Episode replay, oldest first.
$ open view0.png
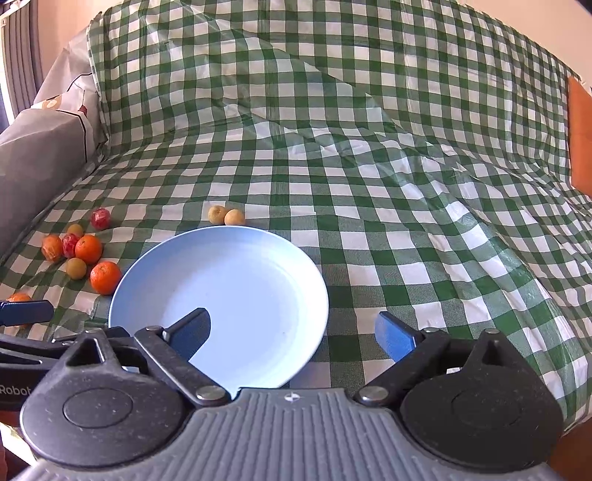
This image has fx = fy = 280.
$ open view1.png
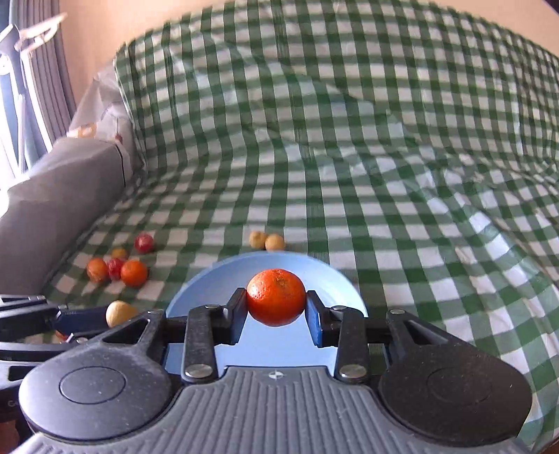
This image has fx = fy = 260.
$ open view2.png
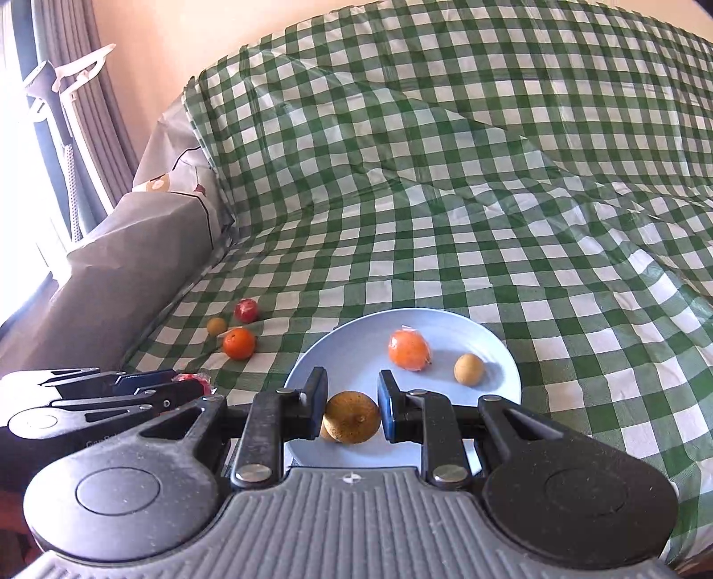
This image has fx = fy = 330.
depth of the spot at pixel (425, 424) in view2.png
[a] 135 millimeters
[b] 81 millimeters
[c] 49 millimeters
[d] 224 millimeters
[b]
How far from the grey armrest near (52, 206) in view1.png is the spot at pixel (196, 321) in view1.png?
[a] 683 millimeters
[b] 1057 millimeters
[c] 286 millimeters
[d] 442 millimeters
[d]
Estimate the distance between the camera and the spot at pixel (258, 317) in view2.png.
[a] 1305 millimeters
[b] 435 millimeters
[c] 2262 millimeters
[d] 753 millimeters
[b]
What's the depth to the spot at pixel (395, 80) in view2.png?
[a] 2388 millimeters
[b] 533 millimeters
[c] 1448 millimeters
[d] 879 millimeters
[b]
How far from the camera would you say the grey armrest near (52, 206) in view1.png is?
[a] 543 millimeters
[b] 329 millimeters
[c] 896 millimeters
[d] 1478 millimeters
[b]
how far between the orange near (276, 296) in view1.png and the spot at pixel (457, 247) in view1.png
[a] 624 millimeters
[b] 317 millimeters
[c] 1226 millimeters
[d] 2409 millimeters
[b]
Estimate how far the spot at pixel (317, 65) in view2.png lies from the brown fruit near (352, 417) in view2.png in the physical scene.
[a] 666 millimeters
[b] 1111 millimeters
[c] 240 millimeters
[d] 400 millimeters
[a]
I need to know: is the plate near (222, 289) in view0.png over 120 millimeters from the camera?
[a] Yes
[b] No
[a]
